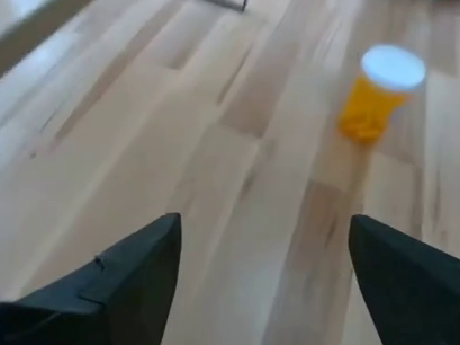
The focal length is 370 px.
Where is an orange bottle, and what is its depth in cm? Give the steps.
Position in the image: (390, 77)
Endpoints: (342, 133), (407, 51)
Apparent span = √((407 − 342)² + (133 − 51)²) = 105 px
Physical span ≈ 7.9 cm
Depth = focal length × physical span ÷ apparent span = 370 × 7.9 ÷ 105 = 27.8 cm
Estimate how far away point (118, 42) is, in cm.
34.1
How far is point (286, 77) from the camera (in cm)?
34.3
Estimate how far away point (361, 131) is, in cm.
30.0
